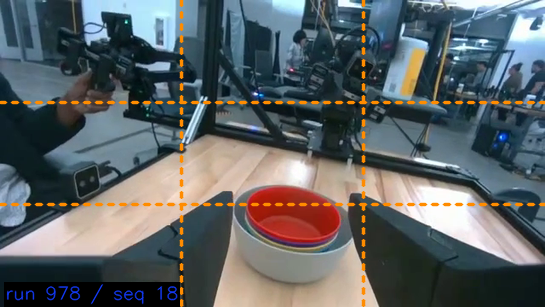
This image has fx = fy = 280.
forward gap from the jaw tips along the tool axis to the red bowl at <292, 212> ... 257mm
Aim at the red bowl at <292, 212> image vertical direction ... down
